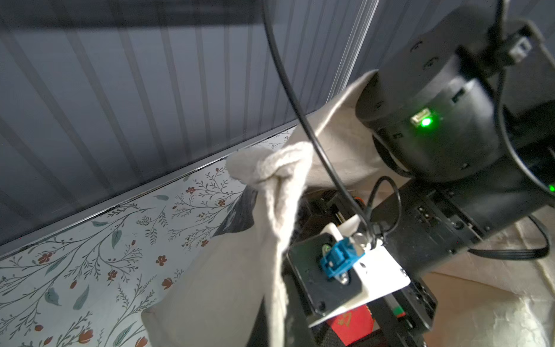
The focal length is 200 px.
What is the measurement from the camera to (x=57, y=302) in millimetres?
293

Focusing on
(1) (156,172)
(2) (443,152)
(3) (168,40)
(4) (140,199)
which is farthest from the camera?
(1) (156,172)

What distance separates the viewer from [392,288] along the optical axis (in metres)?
0.12

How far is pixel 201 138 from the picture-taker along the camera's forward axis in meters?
0.48

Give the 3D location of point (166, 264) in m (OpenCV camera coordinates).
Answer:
(-0.193, 0.148, 0.347)

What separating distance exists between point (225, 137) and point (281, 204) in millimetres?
489

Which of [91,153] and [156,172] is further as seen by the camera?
[156,172]

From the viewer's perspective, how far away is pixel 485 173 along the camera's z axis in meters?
0.12

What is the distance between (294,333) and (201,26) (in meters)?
0.42

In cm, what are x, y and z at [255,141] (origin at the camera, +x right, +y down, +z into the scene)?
(-6.6, -9.0, 60.0)

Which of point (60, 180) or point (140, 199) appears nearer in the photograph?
point (60, 180)

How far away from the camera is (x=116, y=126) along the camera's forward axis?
0.35 meters

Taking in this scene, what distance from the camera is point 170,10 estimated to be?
0.998ft

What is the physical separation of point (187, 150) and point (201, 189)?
0.324ft

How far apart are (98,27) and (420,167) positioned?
1.307 feet

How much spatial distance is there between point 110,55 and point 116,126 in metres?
0.11

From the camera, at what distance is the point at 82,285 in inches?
12.23

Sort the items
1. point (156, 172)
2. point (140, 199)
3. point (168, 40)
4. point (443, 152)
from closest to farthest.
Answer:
point (443, 152)
point (168, 40)
point (140, 199)
point (156, 172)

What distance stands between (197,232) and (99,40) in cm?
31.5

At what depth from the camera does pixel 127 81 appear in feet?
1.06

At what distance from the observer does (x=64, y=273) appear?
31.6cm

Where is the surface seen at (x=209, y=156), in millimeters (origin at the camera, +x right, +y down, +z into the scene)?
(-181, -41, 531)
